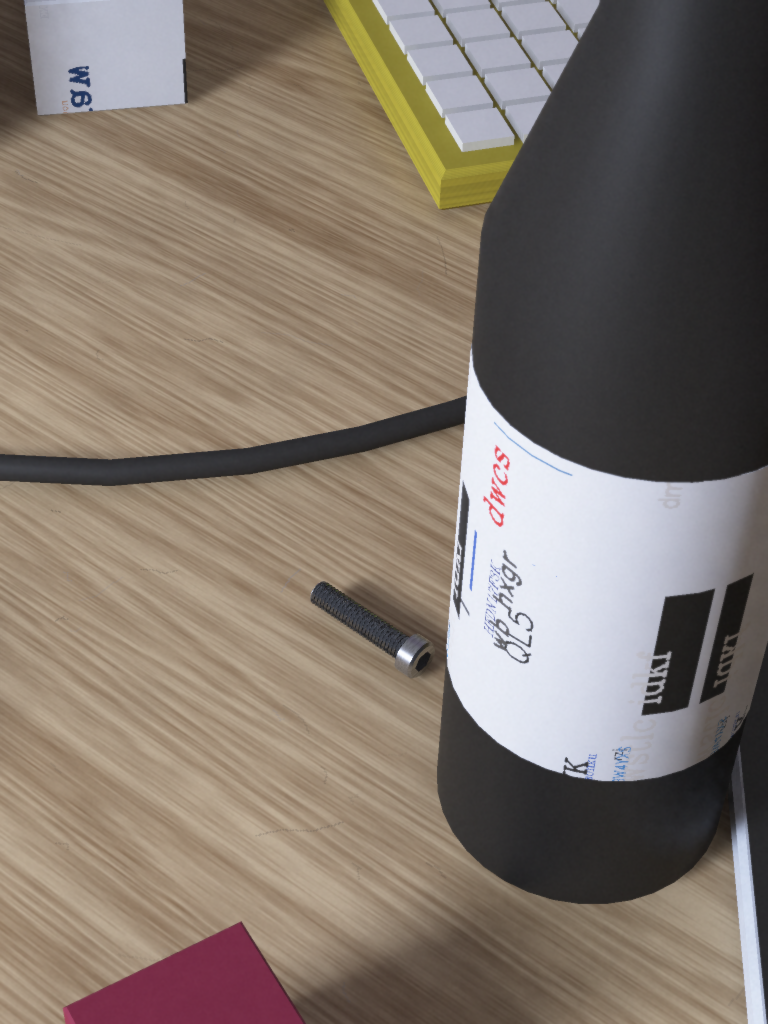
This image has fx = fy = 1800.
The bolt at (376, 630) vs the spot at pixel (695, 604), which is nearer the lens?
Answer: The spot at pixel (695, 604).
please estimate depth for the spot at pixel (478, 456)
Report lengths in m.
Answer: 0.302 m.
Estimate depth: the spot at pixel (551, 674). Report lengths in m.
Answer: 0.315 m.
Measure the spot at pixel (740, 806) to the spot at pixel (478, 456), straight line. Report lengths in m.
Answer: 0.111 m.
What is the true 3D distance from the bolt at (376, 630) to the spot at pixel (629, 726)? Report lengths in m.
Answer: 0.093 m.
